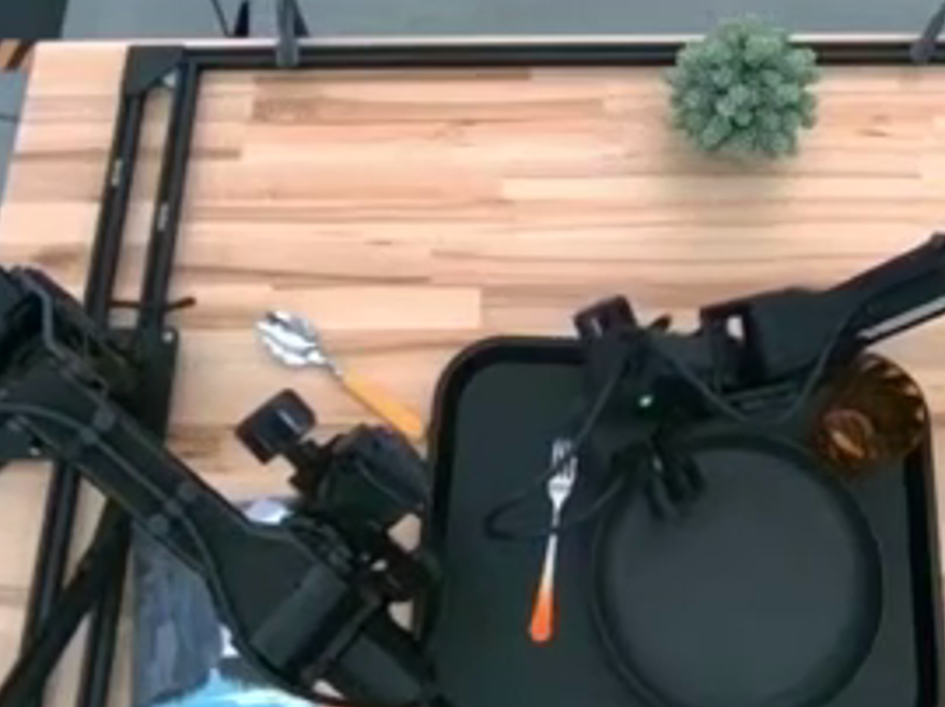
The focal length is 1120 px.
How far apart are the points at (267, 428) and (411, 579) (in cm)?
15.1
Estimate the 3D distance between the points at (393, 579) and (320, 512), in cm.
10.1
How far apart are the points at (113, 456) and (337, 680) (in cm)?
20.7
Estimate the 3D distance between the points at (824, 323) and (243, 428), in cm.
41.5
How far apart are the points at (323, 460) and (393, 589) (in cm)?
11.0
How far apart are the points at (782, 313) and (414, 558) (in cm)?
31.7
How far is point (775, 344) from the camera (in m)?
0.80
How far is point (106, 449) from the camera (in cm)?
62.1
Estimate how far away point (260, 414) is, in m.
0.78
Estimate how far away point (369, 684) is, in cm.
69.2
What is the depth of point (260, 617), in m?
0.62
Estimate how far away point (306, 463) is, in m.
0.79
